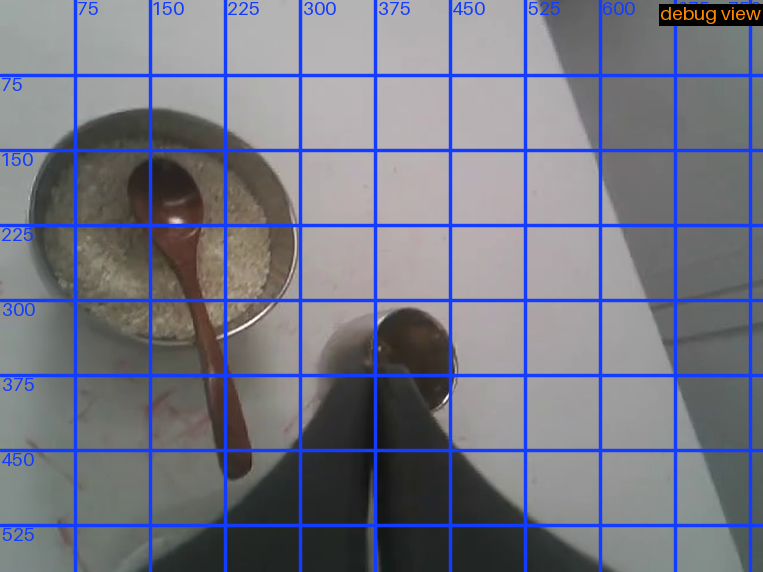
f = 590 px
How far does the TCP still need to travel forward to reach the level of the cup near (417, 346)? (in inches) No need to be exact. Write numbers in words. ten inches
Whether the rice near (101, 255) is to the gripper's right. no
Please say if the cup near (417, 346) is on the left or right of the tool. right
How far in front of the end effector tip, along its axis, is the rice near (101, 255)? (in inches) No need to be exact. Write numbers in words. eight inches
